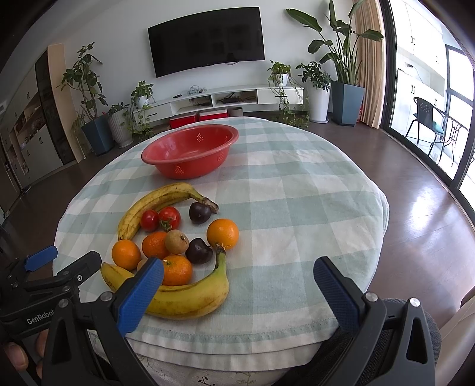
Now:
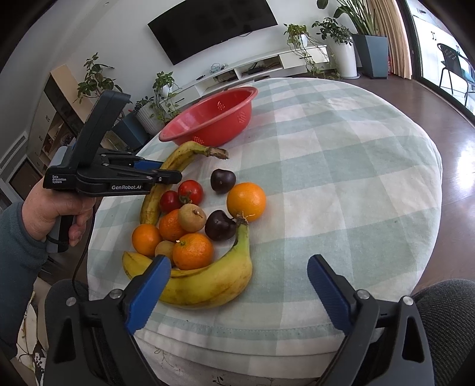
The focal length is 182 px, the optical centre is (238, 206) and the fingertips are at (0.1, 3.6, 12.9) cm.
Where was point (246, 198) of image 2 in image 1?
[225, 232]
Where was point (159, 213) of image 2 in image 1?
[137, 229]
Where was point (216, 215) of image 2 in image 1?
[197, 242]
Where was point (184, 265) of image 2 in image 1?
[169, 282]
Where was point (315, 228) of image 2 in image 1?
[276, 260]
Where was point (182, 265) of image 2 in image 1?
[168, 282]
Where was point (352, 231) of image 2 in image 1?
[305, 263]
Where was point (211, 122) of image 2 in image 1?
[195, 158]
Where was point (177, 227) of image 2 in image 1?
[162, 248]
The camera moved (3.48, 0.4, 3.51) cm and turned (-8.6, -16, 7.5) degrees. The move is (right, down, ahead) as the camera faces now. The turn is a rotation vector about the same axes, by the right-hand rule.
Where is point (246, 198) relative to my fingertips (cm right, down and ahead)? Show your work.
In image 1: (225, 232)
Lens distortion: small
Corrected for the turn = (225, 232) rotated by (8.6, 16, -7.5) degrees = (278, 203)
Disparity in x = 278 − 246 = 32 px
Pixels from centre = 278 − 238 = 40 px
Depth = (focal length × move right − pixels from centre × move ahead) ÷ disparity = (182 × 3.48 − 40 × 3.51) ÷ 32 = (633.36 − 140.4) ÷ 32 = 492.96 ÷ 32 = 15.4 cm
Right of the camera = (x − centre x) × depth ÷ focal length = (246 − 238) × 15.4 ÷ 182 = 0.7 cm
Down from the camera = (y − centre y) × depth ÷ focal length = (198 − 206) × 15.4 ÷ 182 = -0.7 cm
From the fingertips = (right, down, depth) − fingertips = (0.7, -0.7, 15.4) − (0.1, 3.6, 12.9) = (0.6, -4.3, 2.5) cm
Between the fingers? no
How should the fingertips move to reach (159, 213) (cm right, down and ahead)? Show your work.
In image 1: (137, 229)
Lens distortion: too large to triangulate
Estimated depth ≈ 23.1 cm
Right of the camera ≈ -10.7 cm
Down from the camera ≈ 1.0 cm
From the fingertips = (right, down, depth) − fingertips = (-10.7, 1.0, 23.1) − (0.1, 3.6, 12.9) = (-10.8, -2.6, 10.2) cm
Between the fingers? no
